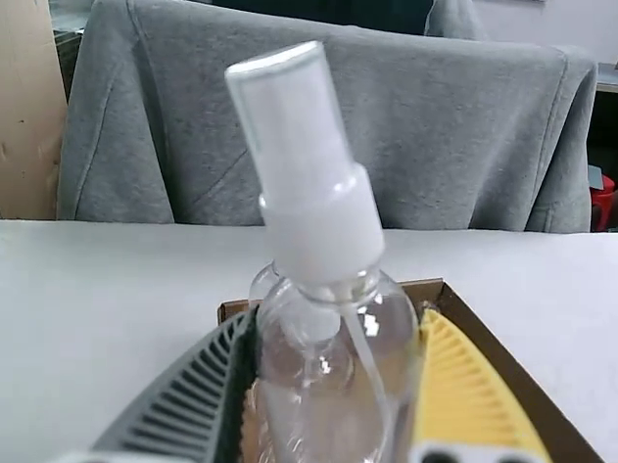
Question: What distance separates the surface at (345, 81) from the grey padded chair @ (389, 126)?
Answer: 6.6 cm.

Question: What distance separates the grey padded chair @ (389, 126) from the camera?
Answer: 42.7 cm.

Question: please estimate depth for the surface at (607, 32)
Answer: 237.3 cm.

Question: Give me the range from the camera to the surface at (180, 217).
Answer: 47.7 cm.

